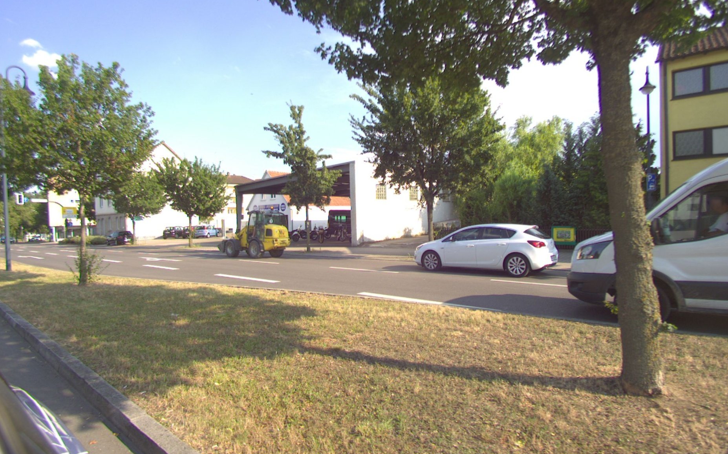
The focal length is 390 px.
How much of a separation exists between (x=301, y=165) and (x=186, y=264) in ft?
25.7

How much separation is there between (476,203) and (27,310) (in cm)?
2098

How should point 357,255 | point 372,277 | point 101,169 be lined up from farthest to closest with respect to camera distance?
point 357,255, point 372,277, point 101,169

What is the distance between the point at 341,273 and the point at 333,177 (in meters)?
9.78

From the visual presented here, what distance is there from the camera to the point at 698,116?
14.2 meters

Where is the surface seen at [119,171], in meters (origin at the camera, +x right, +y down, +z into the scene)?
(-5.60, -1.25, 8.91)

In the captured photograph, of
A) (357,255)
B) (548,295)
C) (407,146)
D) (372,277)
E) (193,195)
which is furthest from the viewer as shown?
(193,195)

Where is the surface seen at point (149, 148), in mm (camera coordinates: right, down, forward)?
(-5267, -1885, 9545)

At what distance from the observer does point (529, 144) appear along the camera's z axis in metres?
27.6

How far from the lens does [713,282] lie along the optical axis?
5.28 metres

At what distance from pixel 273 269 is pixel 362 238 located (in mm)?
10470

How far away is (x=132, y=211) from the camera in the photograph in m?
38.4

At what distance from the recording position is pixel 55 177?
817cm

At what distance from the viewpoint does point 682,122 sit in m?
14.4

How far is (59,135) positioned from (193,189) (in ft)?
67.1

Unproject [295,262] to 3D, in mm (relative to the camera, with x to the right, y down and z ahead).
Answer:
(-3058, 1536, 17387)

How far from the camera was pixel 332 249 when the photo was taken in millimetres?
25031

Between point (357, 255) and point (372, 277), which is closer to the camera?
point (372, 277)

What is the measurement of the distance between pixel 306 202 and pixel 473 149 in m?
9.61

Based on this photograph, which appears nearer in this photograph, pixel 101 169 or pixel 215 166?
pixel 101 169

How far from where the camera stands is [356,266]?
15.0 m

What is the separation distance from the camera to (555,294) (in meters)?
8.06

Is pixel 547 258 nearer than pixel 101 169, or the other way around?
pixel 101 169
